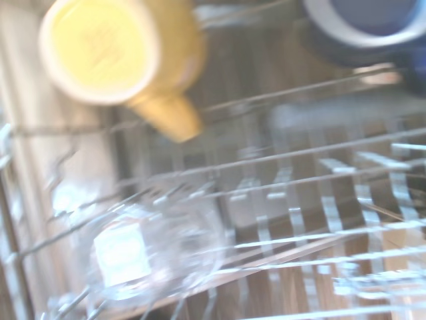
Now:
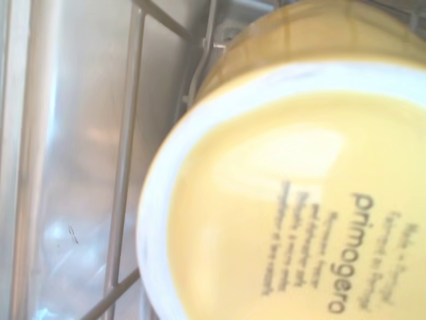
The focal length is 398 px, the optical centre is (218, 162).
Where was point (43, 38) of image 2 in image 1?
[5, 54]
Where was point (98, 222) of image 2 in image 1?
[68, 147]
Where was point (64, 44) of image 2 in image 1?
[17, 54]
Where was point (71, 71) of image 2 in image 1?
[26, 68]
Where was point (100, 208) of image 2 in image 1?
[67, 139]
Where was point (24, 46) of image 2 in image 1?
out of view
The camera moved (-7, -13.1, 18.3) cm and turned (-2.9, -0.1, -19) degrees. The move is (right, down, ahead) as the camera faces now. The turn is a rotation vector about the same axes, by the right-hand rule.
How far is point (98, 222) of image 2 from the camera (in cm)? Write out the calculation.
Match in image 1: (68, 147)
Lens distortion: small
Without the rotation = (68, 147) rotated by (2.9, 0.1, 19) degrees = (84, 79)
Disparity in y = 79 - 222 = -143 px
Pixels from centre = 79 - 162 = -83 px
Depth = (focal length * move down - pixels from centre * move ahead) / disparity = (398 * (-13.1) - (-83) * 18.3) / (-143) = (-5213.8 - (-1518.9)) / (-143) = -3694.9 / (-143) = 25.8 cm
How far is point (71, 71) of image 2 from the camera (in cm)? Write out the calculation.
Match in image 1: (26, 68)
Lens distortion: small
Without the rotation = (26, 68) rotated by (2.9, 0.1, 19) degrees = (69, -12)
Disparity in y = -12 - 71 = -83 px
Pixels from centre = -12 - 162 = -174 px
Depth = (focal length * move down - pixels from centre * move ahead) / disparity = (398 * (-13.1) - (-174) * 18.3) / (-83) = (-5213.8 - (-3184.2)) / (-83) = -2029.6 / (-83) = 24.5 cm
